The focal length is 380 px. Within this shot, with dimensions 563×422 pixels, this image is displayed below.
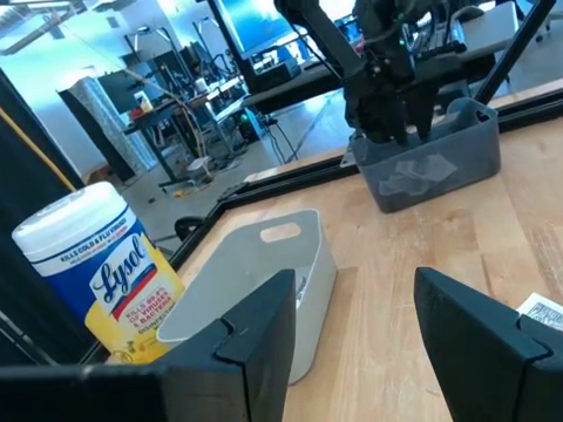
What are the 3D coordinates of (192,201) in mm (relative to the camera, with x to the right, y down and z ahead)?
(-879, -99, 3937)

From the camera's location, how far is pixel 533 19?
0.502 meters

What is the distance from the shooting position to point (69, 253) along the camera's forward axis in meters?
0.387

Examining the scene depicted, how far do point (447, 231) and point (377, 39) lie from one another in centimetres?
25.4

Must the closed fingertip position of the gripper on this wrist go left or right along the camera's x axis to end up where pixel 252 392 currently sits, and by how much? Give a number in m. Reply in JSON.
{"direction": "left", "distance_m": 0.025}

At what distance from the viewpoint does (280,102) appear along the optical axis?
1.229 meters

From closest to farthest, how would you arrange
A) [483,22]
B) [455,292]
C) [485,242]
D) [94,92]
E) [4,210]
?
[455,292] → [485,242] → [483,22] → [4,210] → [94,92]

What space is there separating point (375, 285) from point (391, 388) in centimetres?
13.5

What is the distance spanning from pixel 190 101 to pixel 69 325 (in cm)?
306.2

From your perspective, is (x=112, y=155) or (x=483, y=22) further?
(x=112, y=155)

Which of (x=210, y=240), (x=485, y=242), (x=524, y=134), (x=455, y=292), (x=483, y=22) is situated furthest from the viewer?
(x=483, y=22)

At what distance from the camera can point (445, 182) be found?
19.95 inches

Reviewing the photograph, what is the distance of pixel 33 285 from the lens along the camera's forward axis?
7.325ft

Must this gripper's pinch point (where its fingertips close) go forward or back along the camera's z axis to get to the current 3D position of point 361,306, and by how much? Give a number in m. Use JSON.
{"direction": "forward", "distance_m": 0.288}

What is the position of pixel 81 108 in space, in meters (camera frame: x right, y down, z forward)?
(-2.267, -1.172, 4.560)

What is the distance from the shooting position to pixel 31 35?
4.393 metres

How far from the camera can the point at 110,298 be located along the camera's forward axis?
411 millimetres

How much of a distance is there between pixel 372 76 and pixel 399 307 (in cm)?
29.3

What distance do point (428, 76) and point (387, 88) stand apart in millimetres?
53

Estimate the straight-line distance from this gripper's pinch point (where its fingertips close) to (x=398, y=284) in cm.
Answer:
31.7

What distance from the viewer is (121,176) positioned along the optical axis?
4.896 m

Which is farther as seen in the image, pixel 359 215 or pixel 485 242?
pixel 359 215

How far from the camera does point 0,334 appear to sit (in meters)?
2.052

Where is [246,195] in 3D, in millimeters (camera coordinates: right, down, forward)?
(-72, -34, 837)

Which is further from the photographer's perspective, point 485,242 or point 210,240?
point 210,240

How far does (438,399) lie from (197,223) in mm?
614

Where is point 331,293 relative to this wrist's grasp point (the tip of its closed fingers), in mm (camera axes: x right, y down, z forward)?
(38, 76, 331)
